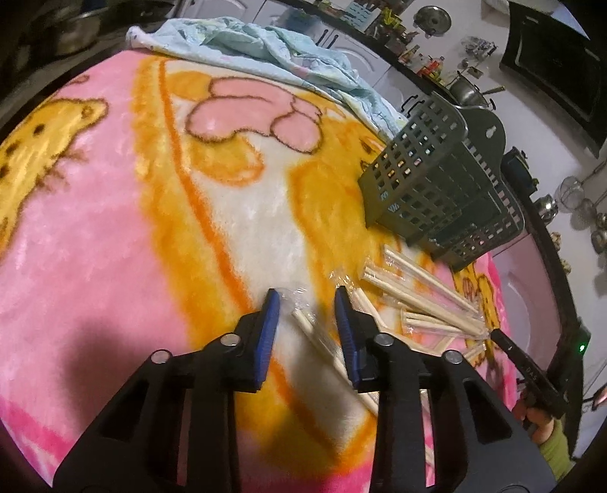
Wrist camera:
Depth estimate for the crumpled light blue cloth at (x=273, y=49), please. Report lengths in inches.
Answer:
Its depth is about 10.5 in.
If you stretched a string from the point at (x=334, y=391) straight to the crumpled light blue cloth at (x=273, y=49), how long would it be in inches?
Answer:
16.3 in or so.
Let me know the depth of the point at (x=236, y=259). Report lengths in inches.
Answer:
4.7 in.
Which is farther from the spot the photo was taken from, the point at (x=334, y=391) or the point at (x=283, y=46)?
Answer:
The point at (x=283, y=46) is farther.
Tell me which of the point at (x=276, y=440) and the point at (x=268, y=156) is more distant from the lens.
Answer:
The farther one is the point at (x=268, y=156).
